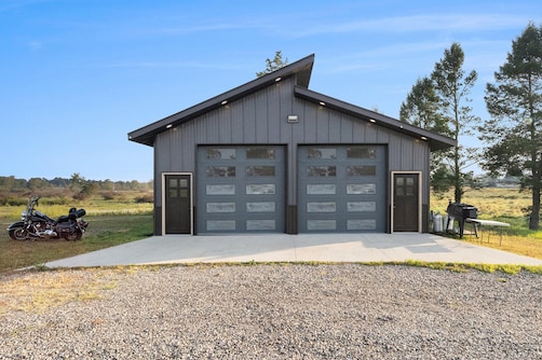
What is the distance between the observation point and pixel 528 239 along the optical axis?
11.8m

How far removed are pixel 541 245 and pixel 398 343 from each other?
32.6 feet

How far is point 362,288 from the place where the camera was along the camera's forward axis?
5335 millimetres

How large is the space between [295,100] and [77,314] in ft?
30.1

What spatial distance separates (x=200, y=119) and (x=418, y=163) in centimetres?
752

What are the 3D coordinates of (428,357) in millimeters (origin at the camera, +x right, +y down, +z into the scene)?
(1420, 1603, 3066)

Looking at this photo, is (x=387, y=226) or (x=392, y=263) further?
(x=387, y=226)

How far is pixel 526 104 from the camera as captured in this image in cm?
1741

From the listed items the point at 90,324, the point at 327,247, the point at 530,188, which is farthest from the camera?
the point at 530,188

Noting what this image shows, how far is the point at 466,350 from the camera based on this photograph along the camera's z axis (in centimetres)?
318

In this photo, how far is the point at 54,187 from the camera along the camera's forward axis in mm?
45084

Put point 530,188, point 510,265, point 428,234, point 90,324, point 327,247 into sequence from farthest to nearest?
point 530,188
point 428,234
point 327,247
point 510,265
point 90,324

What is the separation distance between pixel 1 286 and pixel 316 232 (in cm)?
845

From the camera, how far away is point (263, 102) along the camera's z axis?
11.9 meters

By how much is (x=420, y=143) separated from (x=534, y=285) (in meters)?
7.09

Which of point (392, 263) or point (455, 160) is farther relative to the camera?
point (455, 160)

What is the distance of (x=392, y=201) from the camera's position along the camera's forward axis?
11.8 metres

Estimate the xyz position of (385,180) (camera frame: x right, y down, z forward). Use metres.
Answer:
(3.94, 0.02, 11.92)

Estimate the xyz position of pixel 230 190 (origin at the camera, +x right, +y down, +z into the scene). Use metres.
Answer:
(-1.34, 0.36, 12.10)

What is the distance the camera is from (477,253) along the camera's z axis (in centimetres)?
801

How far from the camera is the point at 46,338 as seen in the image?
3.68 metres

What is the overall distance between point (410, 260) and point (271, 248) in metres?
3.43

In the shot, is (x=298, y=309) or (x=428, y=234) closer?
(x=298, y=309)
